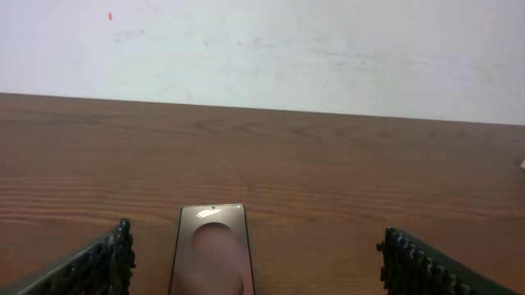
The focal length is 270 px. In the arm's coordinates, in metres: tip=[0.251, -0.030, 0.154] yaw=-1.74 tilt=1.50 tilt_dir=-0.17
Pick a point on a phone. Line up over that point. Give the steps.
Phone: at (212, 256)
Spot straight below the gripper: below the picture
Error right in the picture ≈ -0.034 m
Error up in the picture ≈ 0.113 m
Picture right, in the arm's axes = (cos(yaw), sin(yaw)) = (cos(-1.74), sin(-1.74)) = (-0.168, -0.986)
Picture up, in the arm's axes = (-sin(yaw), cos(yaw)) = (0.986, -0.168)
Move = error right · picture right + error up · picture up = -0.034 · (-0.168, -0.986) + 0.113 · (0.986, -0.168) = (0.117, 0.015) m
Goal = tip + move = (0.251, -0.030) + (0.117, 0.015) = (0.368, -0.015) m
Length of the move = √(0.117² + 0.015²) = 0.118 m
Lined up before the move (within 0.02 m)? 0.118 ≥ 0.02, so no
